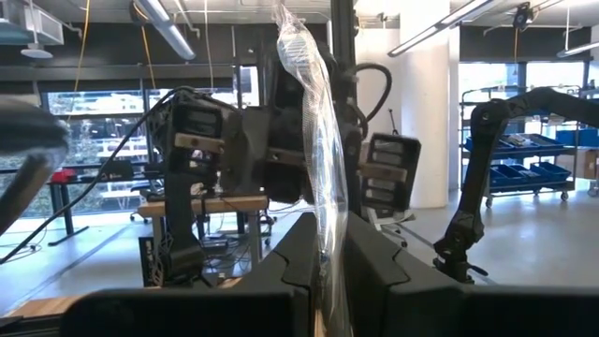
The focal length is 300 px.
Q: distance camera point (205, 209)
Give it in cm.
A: Looks like 183.8cm.
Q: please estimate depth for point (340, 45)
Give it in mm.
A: Point (340, 45) sits about 591mm away.
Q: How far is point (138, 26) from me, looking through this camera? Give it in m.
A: Close to 4.174m.
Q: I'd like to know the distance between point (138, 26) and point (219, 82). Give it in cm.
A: approx 130.1cm
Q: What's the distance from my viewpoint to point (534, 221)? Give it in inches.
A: The camera is 144.5in from point (534, 221).
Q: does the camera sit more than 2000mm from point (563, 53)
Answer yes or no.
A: Yes.
